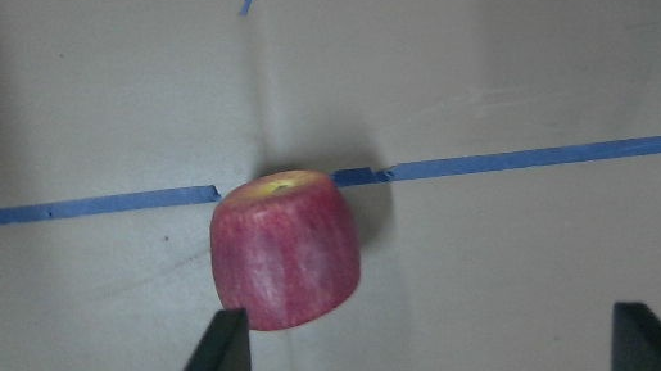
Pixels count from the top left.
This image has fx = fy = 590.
Wider than 10 centimetres? I mean the apple.
no

Range to the apple? Give it in cm. Leave out the unit.
28.2

